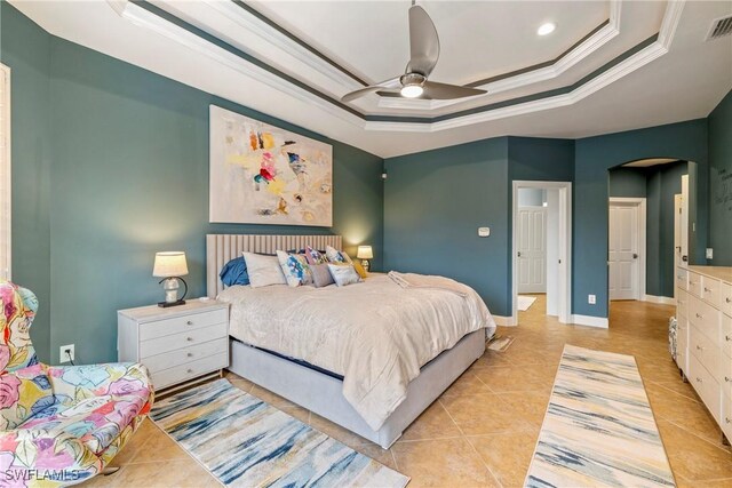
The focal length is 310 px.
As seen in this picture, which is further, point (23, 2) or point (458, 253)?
point (458, 253)

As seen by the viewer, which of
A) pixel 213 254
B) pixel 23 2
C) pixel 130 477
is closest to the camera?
pixel 130 477

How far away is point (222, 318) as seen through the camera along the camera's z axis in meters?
2.79

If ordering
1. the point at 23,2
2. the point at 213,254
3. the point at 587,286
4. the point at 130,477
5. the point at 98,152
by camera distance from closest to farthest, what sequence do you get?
1. the point at 130,477
2. the point at 23,2
3. the point at 98,152
4. the point at 213,254
5. the point at 587,286

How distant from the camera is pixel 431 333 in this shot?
236 centimetres

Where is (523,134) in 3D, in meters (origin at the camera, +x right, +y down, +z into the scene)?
(2.31, -1.61, 4.51)

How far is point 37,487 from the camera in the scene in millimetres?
1215

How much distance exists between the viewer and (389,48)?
9.64ft

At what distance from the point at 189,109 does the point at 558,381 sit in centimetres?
443

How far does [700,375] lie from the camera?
7.36 ft

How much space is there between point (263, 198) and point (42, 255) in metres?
1.98

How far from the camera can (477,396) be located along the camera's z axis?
2.57 meters

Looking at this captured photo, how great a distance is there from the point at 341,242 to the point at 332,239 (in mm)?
263

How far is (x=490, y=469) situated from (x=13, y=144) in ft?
11.9

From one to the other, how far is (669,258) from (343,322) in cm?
684

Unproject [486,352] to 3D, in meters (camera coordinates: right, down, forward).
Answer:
(1.39, 1.25, 3.54)

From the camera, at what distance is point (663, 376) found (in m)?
2.86

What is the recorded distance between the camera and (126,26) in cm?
224

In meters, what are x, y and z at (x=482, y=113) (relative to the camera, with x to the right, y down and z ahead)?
(1.52, -1.71, 4.04)

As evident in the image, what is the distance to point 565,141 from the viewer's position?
4727mm

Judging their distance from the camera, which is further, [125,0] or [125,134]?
[125,134]

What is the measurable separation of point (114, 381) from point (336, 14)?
117 inches

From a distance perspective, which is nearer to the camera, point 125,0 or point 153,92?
point 125,0
